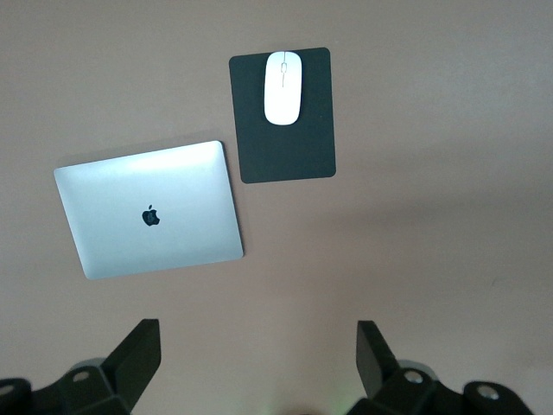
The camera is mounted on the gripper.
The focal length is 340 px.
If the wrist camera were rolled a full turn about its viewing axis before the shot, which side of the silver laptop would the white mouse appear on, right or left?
right
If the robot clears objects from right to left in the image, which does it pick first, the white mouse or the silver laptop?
the white mouse
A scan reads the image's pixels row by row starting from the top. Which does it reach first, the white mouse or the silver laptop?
the white mouse
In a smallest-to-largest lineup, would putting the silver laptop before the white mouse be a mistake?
yes
